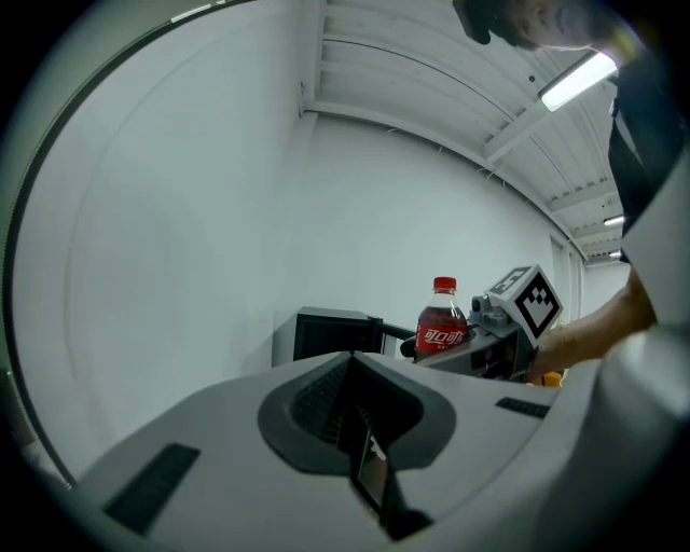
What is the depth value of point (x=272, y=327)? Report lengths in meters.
Approximately 0.932 meters.
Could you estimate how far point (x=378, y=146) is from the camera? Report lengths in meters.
Roughly 1.266 meters from the viewpoint.
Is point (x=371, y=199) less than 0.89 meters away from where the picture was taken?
No.
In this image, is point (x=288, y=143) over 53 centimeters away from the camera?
Yes.
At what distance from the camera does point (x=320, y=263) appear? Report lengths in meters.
That's 1.087 meters.
